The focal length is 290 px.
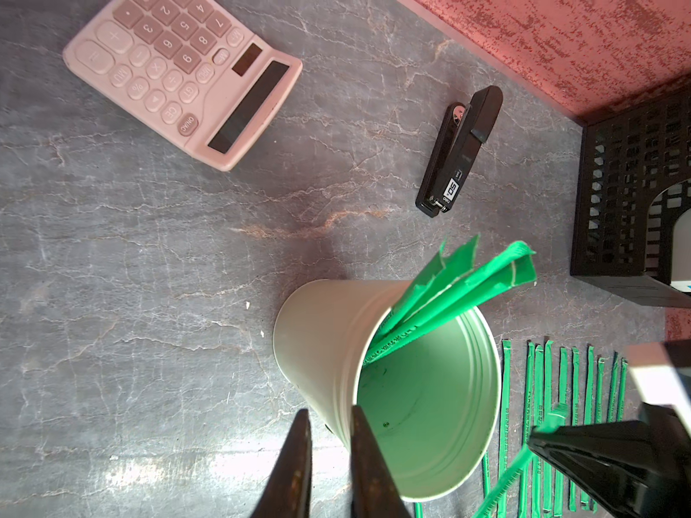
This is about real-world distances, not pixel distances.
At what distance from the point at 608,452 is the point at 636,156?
0.441m

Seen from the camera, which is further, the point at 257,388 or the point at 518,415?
the point at 518,415

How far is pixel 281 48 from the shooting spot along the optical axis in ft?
0.947

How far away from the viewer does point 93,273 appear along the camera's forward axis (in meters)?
0.212

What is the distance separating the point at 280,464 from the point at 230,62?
277 millimetres

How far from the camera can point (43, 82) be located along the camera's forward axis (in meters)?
0.202

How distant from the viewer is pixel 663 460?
0.222 m

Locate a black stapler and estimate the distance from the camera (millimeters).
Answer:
(458, 148), 339 millimeters

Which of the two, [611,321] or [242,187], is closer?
[242,187]

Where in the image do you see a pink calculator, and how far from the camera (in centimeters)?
(183, 76), 22.6 centimeters

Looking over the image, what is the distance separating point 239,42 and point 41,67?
14.6cm

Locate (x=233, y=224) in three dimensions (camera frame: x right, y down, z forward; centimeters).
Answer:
(-10.3, -2.9, 26.1)

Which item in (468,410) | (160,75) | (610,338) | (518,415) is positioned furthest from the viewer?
(610,338)

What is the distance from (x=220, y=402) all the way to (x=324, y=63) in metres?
0.332

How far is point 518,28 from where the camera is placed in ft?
1.363

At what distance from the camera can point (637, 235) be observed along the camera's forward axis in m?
0.446

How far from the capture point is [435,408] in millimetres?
204

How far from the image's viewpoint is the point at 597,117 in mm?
545

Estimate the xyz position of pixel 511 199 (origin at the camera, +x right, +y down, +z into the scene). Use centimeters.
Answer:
(24.5, -8.2, 44.5)
